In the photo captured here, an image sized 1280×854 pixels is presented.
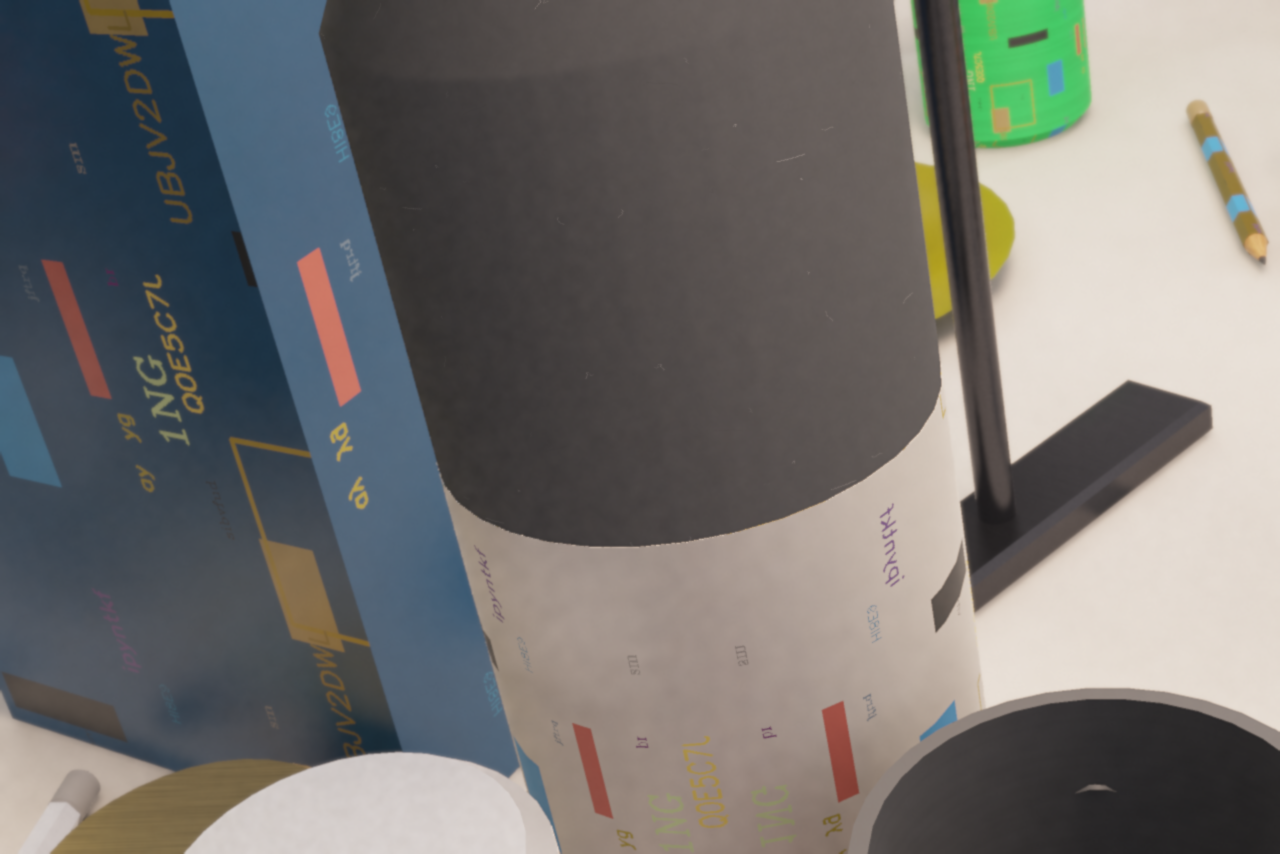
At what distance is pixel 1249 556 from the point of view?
540 millimetres

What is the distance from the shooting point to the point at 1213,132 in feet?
2.50

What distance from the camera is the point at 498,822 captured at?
0.31m

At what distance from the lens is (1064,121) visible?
0.80 m

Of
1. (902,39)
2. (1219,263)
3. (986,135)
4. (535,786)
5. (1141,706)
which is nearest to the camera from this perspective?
(1141,706)

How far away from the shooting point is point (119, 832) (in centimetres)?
47.1

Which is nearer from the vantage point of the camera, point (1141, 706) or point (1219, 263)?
point (1141, 706)

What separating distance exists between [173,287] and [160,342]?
1.8 cm

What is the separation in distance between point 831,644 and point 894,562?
1.7cm

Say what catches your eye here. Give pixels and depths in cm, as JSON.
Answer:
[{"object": "pencil", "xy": [1228, 180], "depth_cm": 72.2}]

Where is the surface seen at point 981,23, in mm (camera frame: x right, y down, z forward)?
(131, -155, 775)

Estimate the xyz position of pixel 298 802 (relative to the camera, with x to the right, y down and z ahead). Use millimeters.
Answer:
(-55, 61, 326)

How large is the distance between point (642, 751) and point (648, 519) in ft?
0.15

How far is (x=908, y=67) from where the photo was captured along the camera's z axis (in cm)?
90.2

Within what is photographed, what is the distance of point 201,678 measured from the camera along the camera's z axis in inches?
20.18

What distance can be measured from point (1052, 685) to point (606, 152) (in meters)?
0.28

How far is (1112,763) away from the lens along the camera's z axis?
1.083 feet

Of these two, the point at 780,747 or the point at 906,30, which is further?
the point at 906,30
